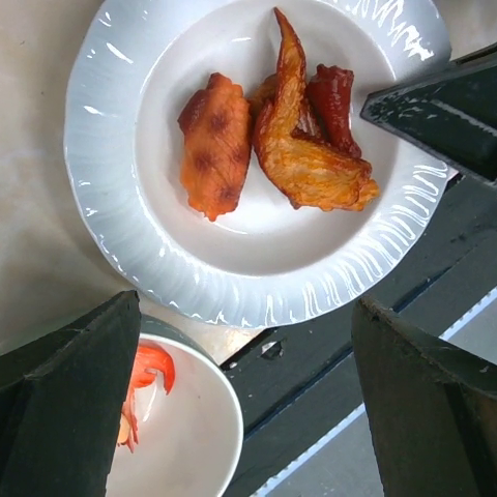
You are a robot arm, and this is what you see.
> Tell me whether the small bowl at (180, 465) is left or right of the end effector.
left
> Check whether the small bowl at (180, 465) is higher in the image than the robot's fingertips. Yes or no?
No
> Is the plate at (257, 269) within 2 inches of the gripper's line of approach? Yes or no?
No
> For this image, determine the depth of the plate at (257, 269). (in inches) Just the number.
10.5
